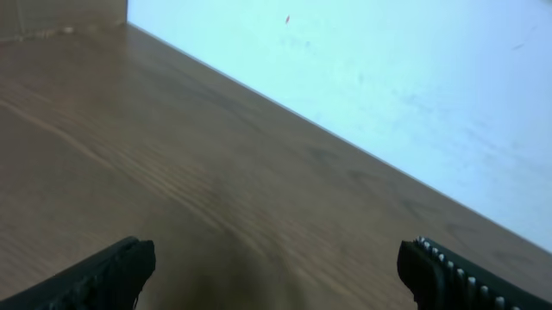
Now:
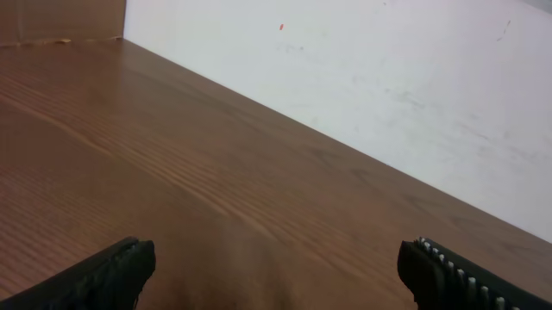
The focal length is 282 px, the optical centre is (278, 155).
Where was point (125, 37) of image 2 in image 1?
[129, 20]
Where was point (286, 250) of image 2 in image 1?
[273, 266]
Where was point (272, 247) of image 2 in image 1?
[260, 263]
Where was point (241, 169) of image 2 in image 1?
[237, 176]
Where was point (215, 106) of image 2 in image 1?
[217, 102]
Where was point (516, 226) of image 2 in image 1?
[514, 233]
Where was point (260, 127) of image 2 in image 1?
[261, 125]
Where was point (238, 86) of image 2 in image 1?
[242, 77]
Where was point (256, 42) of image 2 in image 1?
[261, 34]
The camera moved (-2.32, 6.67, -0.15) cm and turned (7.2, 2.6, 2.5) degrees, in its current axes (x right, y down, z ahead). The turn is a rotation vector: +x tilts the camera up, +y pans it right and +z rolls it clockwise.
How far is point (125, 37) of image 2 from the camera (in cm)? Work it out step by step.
Match in image 1: (129, 20)
Lens distortion: small
Corrected for the turn = (129, 20) rotated by (-7.2, -2.6, -2.5) degrees = (115, 65)
Disparity in y = 65 - 37 = 28 px
Pixels from centre = 65 - 155 = -90 px
Depth = (focal length * move down - pixels from centre * move ahead) / disparity = (282 * 6.67 - (-90) * (-0.15)) / 28 = (1880.94 - 13.5) / 28 = 1867.44 / 28 = 66.7 cm
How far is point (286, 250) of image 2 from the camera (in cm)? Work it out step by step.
Match in image 1: (273, 266)
Lens distortion: small
Corrected for the turn = (273, 266) rotated by (-7.2, -2.6, -2.5) degrees = (265, 310)
Disparity in y = 310 - 250 = 60 px
Pixels from centre = 310 - 155 = 155 px
Depth = (focal length * move down - pixels from centre * move ahead) / disparity = (282 * 6.67 - 155 * (-0.15)) / 60 = (1880.94 - (-23.25)) / 60 = 1904.19 / 60 = 31.7 cm
